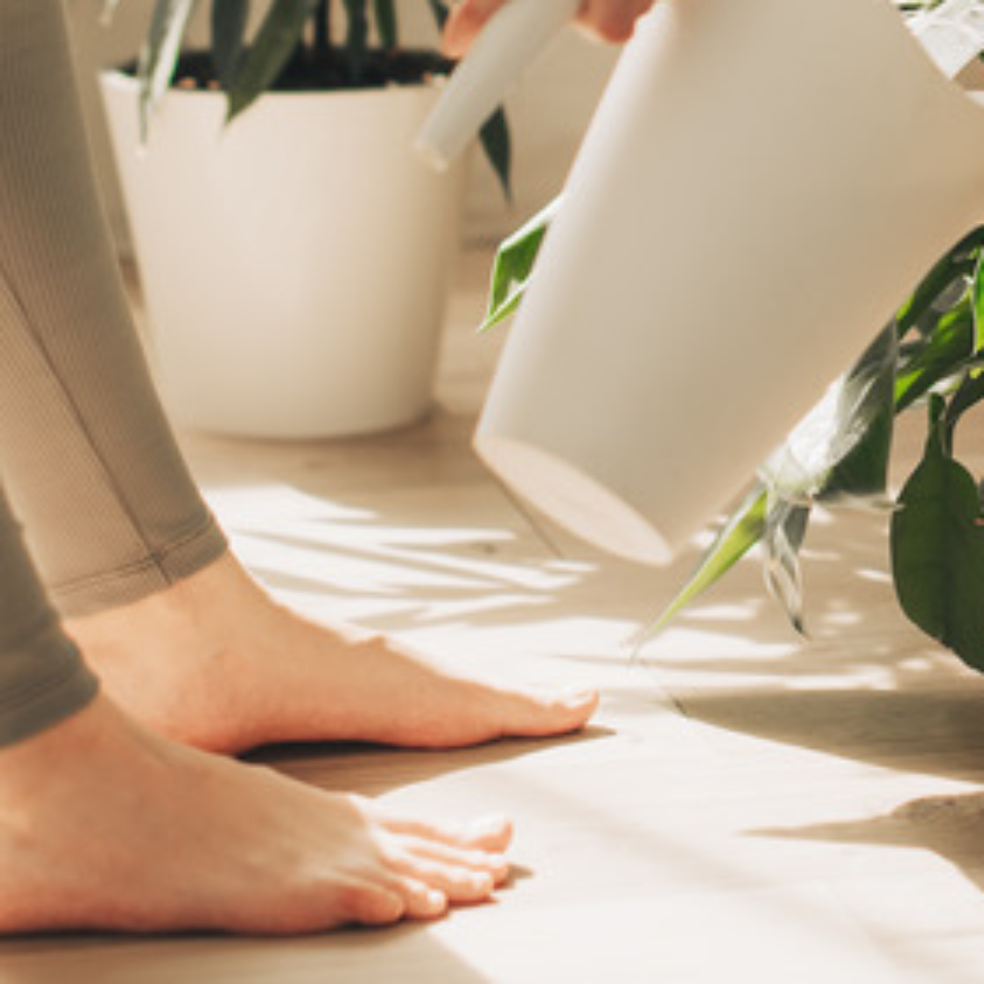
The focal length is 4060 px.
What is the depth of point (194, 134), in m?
2.522
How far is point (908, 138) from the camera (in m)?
1.466
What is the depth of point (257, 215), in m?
2.520
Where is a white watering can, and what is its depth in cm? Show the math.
Pixel: (747, 215)
Opposite edges: (481, 453), (922, 54)
Apparent span = √((922 - 481)² + (453 - 54)²) = 595 px
Actual span ≈ 21.2 cm
Distance = focal length · actual span / apparent span = 4060 · 21.2 / 595 = 144.7 cm
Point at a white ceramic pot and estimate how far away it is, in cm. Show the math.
Pixel: (288, 257)
Opposite edges: (204, 92), (376, 428)
Apparent span = √((376 - 204)² + (428 - 92)²) = 377 px
Actual span ≈ 23.5 cm
Distance = focal length · actual span / apparent span = 4060 · 23.5 / 377 = 253.1 cm
